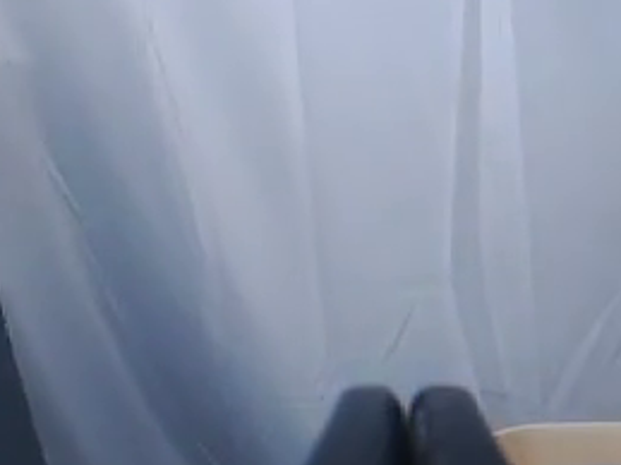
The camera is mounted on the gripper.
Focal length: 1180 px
Of the pair the point at <296, 128> and the point at <82, 315>, the one farther out is the point at <82, 315>.
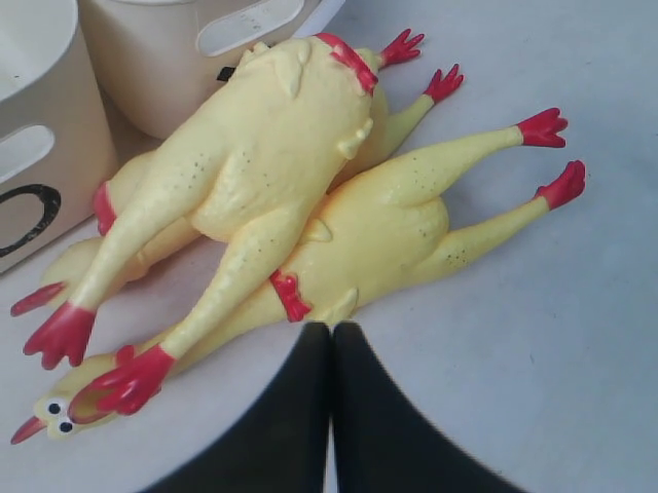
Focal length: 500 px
Of the pair the point at <240, 220> and the point at <293, 422>, the one farther out is the point at <240, 220>.
